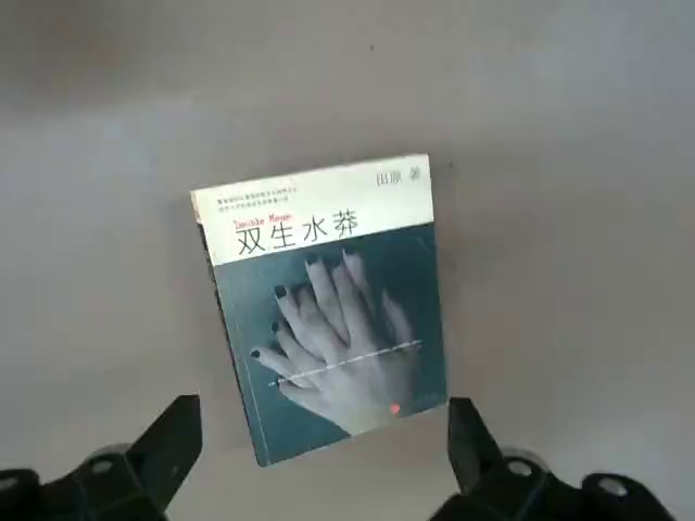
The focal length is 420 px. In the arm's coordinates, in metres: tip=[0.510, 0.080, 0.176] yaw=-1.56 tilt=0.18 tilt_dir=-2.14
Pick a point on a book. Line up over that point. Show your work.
Book: at (321, 255)
Where the gripper would land: (309, 290)
Error right in the image ~ 0.010 m
Error up in the image ~ 0.025 m
Image right, in the arm's axes = (cos(yaw), sin(yaw)) = (cos(-1.56), sin(-1.56)) = (0.011, -1.000)
Image up, in the arm's axes = (-sin(yaw), cos(yaw)) = (1.000, 0.011)
Move = error right * image right + error up * image up = 0.010 * (0.011, -1.000) + 0.025 * (1.000, 0.011) = (0.025, -0.010) m
Target = tip + move = (0.510, 0.080) + (0.025, -0.010) = (0.535, 0.070) m
Distance to move = sqrt(0.025**2 + (-0.010)**2) = 0.027 m
Lined up to begin with (within 0.02 m)? 0.027 >= 0.02, so no
